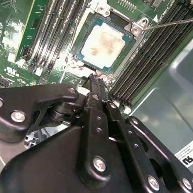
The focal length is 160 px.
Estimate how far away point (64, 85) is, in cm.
11.7
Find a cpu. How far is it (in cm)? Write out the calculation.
Position in the image: (105, 42)
Endpoints: (92, 64), (113, 29)
Size in the image = sqrt((113 - 92)**2 + (64 - 29)**2) = 41 px
True size ~ 4.8 cm
Depth = focal length * true size / size in the image = 160 * 4.8 / 41 = 18.7 cm
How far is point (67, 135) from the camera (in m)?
0.077
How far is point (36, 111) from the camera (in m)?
0.095
